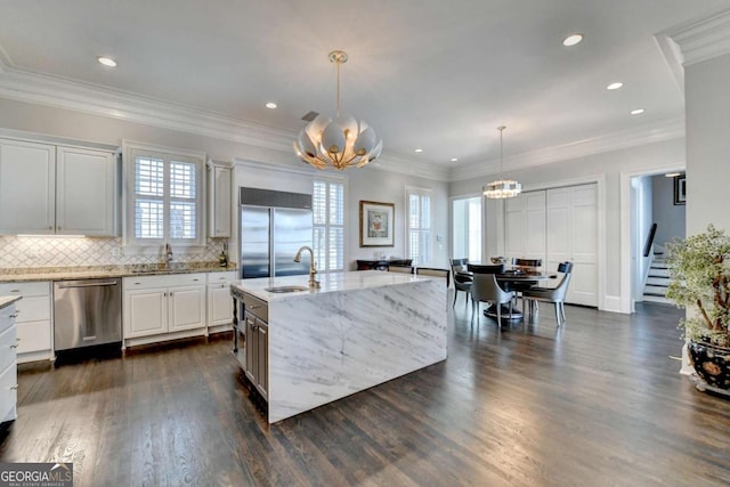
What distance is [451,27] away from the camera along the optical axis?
2.86 m

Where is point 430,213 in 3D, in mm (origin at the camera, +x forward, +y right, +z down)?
(8109, 1645, -744)

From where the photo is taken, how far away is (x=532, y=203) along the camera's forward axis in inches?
274

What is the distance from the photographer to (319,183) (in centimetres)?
620

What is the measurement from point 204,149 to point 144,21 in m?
2.20

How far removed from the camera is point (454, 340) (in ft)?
13.8

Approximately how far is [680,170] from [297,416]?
668 centimetres

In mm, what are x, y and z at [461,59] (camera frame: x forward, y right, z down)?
(3355, 1000, -1906)

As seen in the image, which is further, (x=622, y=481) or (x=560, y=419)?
(x=560, y=419)

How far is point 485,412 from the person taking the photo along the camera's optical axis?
96.1 inches

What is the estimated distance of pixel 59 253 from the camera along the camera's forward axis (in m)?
3.91

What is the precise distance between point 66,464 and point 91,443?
0.75 feet

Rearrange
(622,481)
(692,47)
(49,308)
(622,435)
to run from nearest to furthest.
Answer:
(622,481) < (622,435) < (692,47) < (49,308)

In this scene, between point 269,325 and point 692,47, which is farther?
point 692,47

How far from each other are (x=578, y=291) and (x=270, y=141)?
6400 millimetres

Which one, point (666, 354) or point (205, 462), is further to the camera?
point (666, 354)

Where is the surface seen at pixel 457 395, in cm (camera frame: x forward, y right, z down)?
(272, 78, 128)

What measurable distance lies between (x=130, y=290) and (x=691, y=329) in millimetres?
5692

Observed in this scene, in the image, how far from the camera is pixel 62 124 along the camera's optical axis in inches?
153

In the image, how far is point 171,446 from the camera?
204 cm

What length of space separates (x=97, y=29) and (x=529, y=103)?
488cm

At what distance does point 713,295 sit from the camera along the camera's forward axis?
2701 millimetres

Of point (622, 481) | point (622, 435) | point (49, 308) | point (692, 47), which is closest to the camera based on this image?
point (622, 481)
